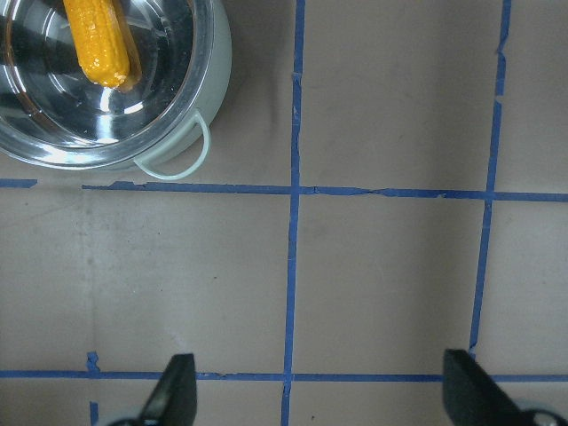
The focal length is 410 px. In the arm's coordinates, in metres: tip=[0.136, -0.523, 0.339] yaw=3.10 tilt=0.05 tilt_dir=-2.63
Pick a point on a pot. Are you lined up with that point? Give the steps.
Pot: pixel (216, 79)
Spot straight below the gripper: (286, 241)
Offset right in the image ≈ -0.064 m
Offset up in the image ≈ 0.166 m
Image right, in the arm's axes = (cos(yaw), sin(yaw)) = (cos(3.10), sin(3.10)) = (-0.999, 0.042)
Image up, in the arm's axes = (-sin(yaw), cos(yaw)) = (-0.042, -0.999)
Move = offset right × image right + offset up × image up = -0.064 × (-0.999, 0.042) + 0.166 × (-0.042, -0.999) = (0.057, -0.169) m
Goal = tip + move = (0.136, -0.523) + (0.057, -0.169) = (0.193, -0.692) m
Distance to move = √(0.057² + (-0.169)²) = 0.178 m
Lined up (within 0.02 m)? 0.178 ≥ 0.02, so no
